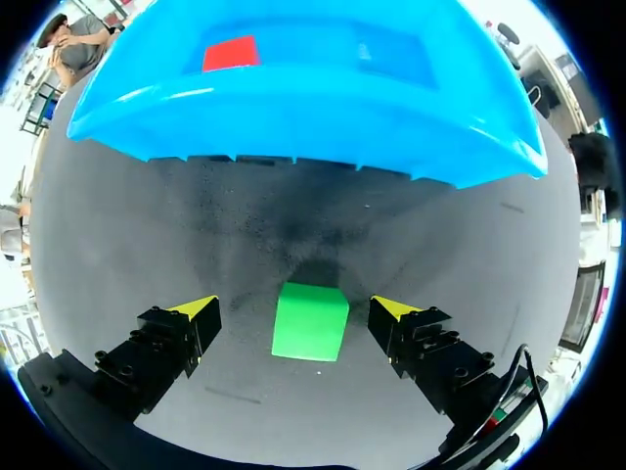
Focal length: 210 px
What's the camera's distance to the blue plastic box at (294, 103), in centimetres?
Looks like 5.1 cm.
Measure the surface at (327, 272) to the green cube at (310, 319), straight line. In centimetres, please.
It comes to 3.4 cm.
Work out how far the green cube at (310, 319) is from the camera's viewpoint. In centimetres, please.
I'd estimate 7.9 cm.
Estimate the camera's range to the surface at (258, 371). In centimetres, please.
Approximately 10.8 cm.
